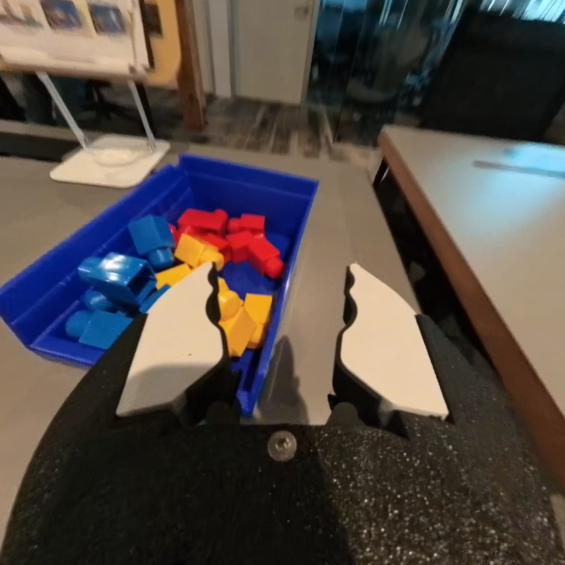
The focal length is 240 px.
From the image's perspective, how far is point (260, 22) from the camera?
2.725m

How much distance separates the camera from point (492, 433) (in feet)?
0.177

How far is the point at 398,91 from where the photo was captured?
90.43 inches

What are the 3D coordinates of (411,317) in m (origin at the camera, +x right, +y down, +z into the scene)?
(0.047, 0.013, 0.087)

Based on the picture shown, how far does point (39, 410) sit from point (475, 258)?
47.6 cm

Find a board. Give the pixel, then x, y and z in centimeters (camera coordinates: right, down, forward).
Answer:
(74, 38), at (-32.9, -38.5, 37.4)

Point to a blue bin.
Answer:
(301, 214)

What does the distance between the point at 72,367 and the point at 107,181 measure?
0.376 metres

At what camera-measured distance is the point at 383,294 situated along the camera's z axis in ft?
0.323

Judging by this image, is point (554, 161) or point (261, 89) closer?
point (554, 161)

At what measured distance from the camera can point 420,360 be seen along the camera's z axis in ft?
0.232

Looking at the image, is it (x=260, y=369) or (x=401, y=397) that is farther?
(x=260, y=369)

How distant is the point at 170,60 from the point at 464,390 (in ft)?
1.918

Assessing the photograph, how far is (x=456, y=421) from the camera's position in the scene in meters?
0.056

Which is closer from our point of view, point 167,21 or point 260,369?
point 260,369

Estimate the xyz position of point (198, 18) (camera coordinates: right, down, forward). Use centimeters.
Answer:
(-94.2, -295.2, 265.0)

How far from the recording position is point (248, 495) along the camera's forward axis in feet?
0.137

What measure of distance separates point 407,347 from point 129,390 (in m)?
0.081

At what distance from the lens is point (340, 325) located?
309 millimetres
